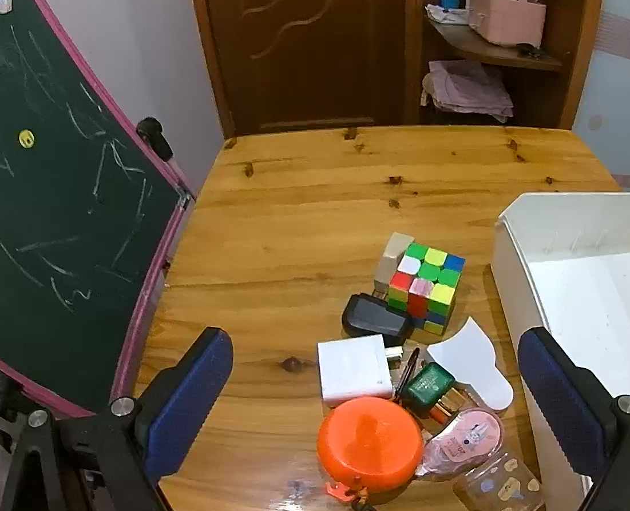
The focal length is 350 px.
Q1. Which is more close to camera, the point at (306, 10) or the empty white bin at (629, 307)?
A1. The empty white bin at (629, 307) is in front.

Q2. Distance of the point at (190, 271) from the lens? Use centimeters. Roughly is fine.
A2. It's about 40 cm away.

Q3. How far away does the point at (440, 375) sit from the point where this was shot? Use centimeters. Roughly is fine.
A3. About 24 cm.

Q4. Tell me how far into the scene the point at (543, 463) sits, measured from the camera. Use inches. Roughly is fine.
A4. That's 7 in.

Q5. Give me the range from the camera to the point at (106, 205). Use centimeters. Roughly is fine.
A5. It's 52 cm away.

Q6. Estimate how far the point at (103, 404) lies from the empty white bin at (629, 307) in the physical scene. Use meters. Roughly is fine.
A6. Approximately 0.69 m.

